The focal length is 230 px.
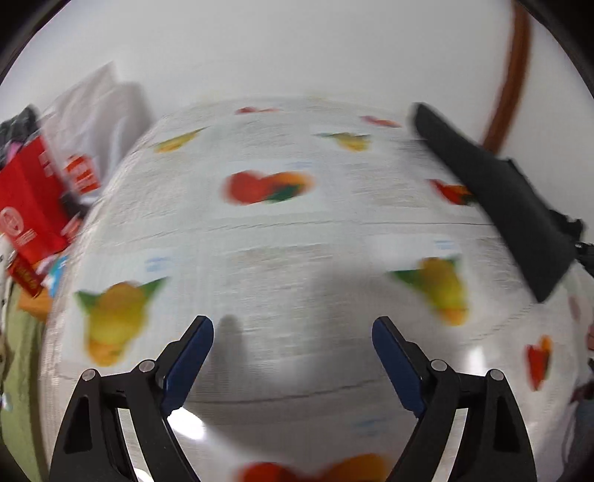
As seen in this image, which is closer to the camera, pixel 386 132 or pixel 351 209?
pixel 351 209

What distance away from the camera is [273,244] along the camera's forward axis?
6.26 inches

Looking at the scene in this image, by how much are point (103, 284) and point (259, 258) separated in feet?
0.401

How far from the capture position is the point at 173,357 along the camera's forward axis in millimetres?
71

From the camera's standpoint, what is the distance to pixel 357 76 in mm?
378

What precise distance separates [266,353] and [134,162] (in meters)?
0.282

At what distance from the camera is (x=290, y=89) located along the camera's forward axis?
39.8 cm

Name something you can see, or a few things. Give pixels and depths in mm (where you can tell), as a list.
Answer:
- tablecloth (278,260): 152 mm
- black garment (505,200)
- red paper bag (26,208)
- white shopping bag (100,122)

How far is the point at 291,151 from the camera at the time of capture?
9.76 inches

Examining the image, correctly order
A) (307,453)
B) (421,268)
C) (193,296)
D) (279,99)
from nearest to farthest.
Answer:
(307,453) < (193,296) < (421,268) < (279,99)

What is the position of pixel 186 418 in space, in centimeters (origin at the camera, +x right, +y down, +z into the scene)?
(-5.5, 8.3, 8.5)

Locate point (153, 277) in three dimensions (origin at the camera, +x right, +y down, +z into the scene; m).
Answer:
(-0.096, 0.014, 0.135)

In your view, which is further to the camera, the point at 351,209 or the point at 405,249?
the point at 351,209

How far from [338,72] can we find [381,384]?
0.541 metres

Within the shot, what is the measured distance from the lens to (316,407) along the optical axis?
0.315ft

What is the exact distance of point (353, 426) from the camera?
0.294 ft

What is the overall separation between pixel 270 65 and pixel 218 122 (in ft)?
0.661

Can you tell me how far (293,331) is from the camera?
0.122 meters
